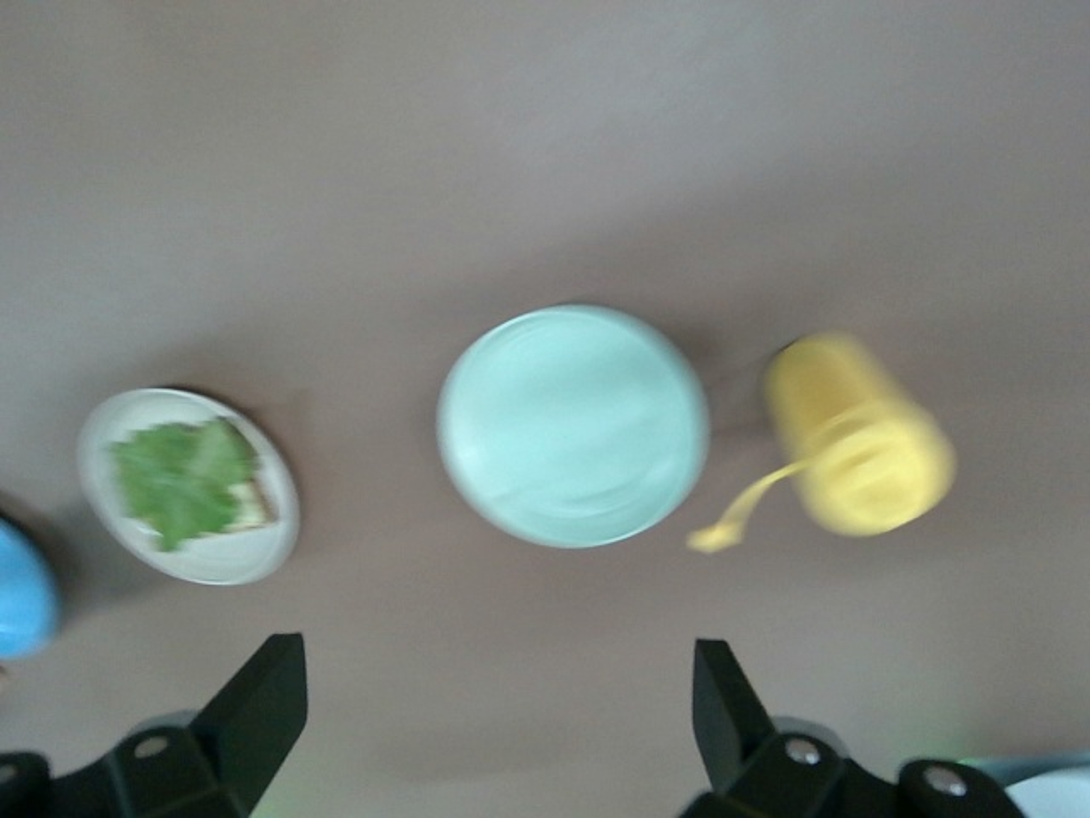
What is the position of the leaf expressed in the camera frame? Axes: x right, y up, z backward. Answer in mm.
-336, -52, -590

